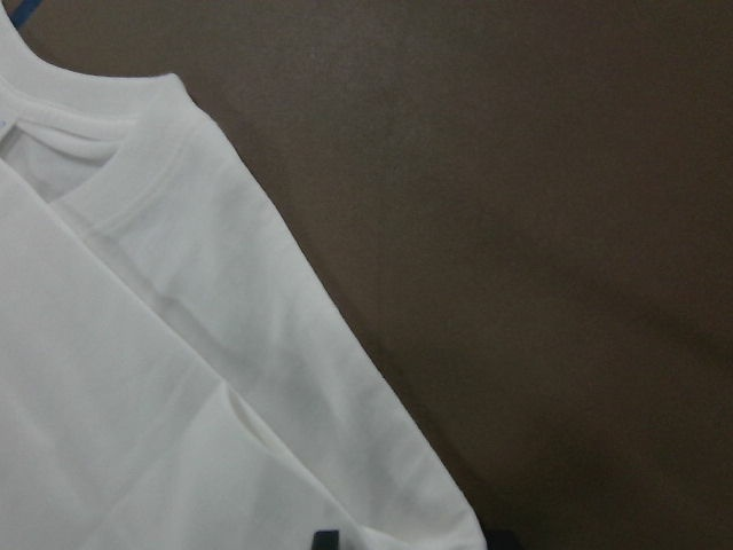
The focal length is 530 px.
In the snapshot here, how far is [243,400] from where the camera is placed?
17.6cm

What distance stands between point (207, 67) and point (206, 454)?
0.480 ft

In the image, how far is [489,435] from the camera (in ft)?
0.512

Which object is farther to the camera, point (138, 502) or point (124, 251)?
point (124, 251)

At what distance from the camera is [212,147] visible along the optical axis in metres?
0.198

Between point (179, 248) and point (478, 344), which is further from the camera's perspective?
point (179, 248)

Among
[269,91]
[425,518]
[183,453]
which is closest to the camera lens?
[425,518]

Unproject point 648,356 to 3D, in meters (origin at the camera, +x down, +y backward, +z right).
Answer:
(0.024, -0.149, 0.079)

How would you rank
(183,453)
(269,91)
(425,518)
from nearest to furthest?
(425,518), (183,453), (269,91)

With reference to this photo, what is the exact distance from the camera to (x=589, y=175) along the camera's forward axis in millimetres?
163

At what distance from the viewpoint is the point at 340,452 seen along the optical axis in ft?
0.539

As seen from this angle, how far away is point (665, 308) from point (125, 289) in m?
0.181

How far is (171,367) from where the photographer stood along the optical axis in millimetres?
185

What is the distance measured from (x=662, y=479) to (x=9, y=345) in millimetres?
230

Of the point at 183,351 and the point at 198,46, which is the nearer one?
the point at 183,351

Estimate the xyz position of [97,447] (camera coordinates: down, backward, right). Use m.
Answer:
(0.061, -0.187, -0.095)

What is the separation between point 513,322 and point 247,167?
110 millimetres

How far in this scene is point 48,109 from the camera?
227 mm

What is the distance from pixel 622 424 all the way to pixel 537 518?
3.5 centimetres

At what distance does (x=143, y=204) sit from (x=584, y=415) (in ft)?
0.558

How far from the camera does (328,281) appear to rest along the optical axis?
0.589ft

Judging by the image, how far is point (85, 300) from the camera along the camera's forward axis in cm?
20.0

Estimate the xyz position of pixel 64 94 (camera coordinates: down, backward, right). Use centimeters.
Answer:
(-7.7, -22.8, -13.1)
